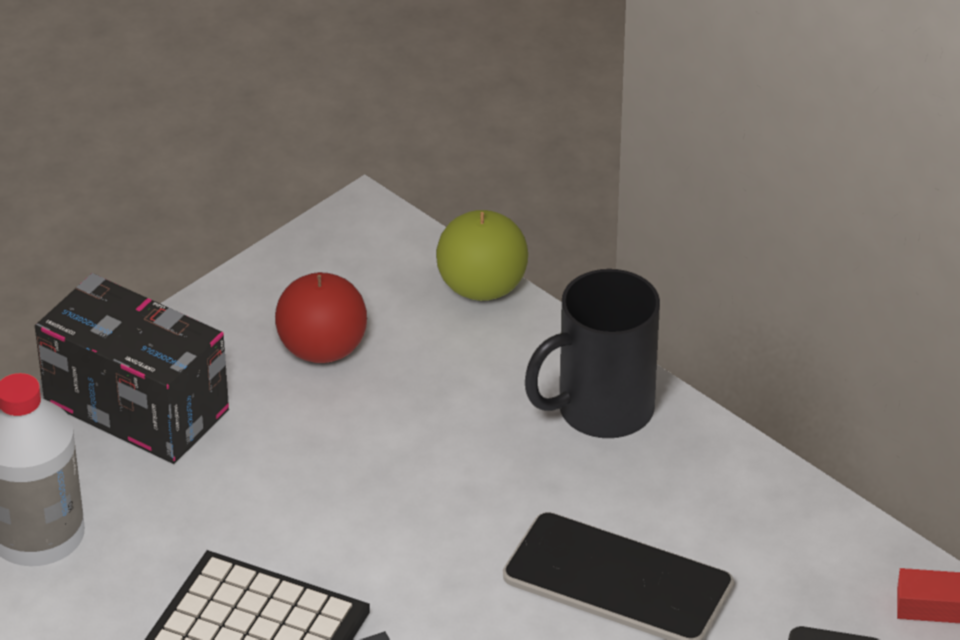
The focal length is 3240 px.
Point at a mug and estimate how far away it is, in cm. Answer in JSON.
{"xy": [603, 354], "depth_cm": 237.8}
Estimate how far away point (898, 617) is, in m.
2.298
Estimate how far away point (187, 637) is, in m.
2.269
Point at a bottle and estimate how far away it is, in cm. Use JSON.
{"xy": [37, 477], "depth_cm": 228.0}
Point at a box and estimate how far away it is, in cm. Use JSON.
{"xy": [133, 367], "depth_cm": 237.4}
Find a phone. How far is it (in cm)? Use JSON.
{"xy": [618, 578], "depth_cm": 231.8}
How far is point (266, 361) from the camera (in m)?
2.498
